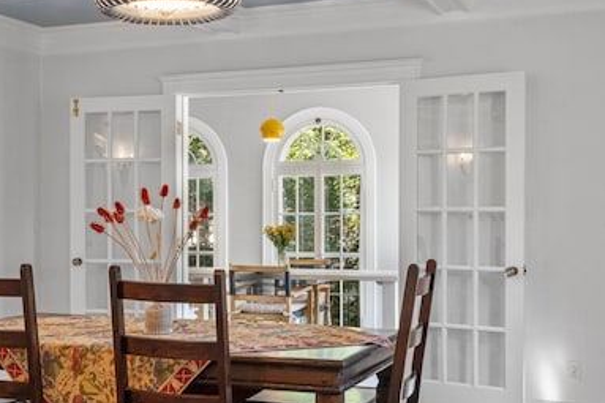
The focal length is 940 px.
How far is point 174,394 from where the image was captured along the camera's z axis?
9.84 ft

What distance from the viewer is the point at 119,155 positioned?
21.6 feet

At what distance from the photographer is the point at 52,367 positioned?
325cm

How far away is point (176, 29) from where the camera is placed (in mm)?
6474

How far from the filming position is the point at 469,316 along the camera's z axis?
5.68 m

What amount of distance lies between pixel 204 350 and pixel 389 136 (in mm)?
6776

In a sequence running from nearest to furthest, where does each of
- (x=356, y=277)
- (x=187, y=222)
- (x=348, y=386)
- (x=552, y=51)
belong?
(x=348, y=386)
(x=552, y=51)
(x=187, y=222)
(x=356, y=277)

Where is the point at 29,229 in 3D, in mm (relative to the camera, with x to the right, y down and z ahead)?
(-1979, 205, 6667)

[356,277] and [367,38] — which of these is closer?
[367,38]

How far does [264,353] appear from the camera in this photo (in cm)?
314

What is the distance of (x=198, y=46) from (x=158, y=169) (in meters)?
0.89

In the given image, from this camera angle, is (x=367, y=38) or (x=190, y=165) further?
(x=190, y=165)

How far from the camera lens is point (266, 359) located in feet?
10.0

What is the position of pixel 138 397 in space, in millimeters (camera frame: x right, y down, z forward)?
(-535, 638, 3013)

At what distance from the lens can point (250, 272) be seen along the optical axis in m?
6.89

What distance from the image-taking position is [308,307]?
27.1 feet

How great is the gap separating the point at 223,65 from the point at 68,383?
3479 millimetres

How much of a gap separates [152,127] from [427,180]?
1972 millimetres

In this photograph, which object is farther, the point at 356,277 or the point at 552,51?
the point at 356,277

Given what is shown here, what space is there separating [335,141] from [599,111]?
4.39 metres

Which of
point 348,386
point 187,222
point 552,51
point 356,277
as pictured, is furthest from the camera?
point 356,277

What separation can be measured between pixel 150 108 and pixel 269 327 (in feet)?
10.0

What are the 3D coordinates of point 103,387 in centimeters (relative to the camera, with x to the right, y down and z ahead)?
(-69, 65, 322)
